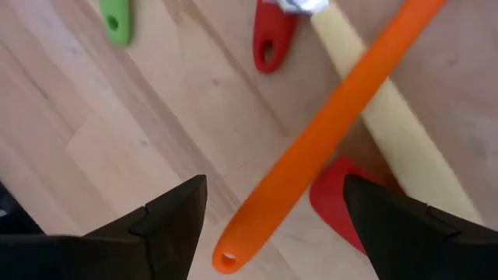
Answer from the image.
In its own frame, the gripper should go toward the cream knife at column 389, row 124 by 45 millimeters right and 28 millimeters up.
